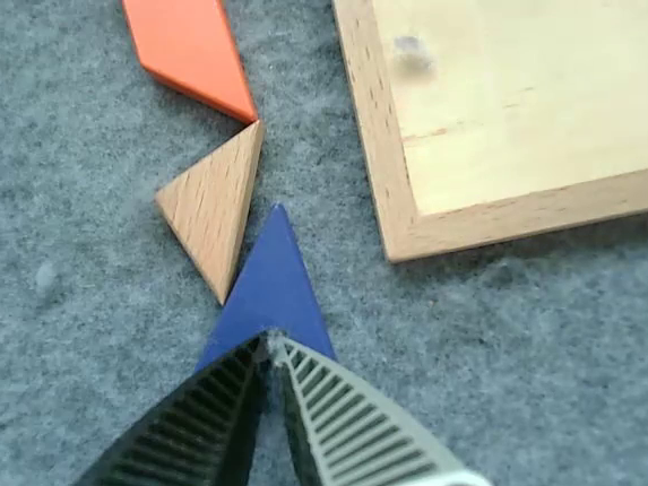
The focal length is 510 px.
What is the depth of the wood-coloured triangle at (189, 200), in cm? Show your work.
Real span ≈ 2.4 cm
Edges: (157, 194), (247, 213)
Span in pixels = √((247 - 157)² + (213 - 194)²) = 92 px
Distance = focal length · real span / span in pixels = 510 · 2.4 / 92 = 13.3 cm
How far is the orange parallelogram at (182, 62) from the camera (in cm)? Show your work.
Real span ≈ 2.3 cm
Edges: (151, 73), (235, 46)
Span in pixels = √((235 - 151)² + (73 - 46)²) = 88 px
Distance = focal length · real span / span in pixels = 510 · 2.3 / 88 = 13.3 cm
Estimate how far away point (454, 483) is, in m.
0.075
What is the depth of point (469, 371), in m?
0.129
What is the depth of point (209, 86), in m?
0.133
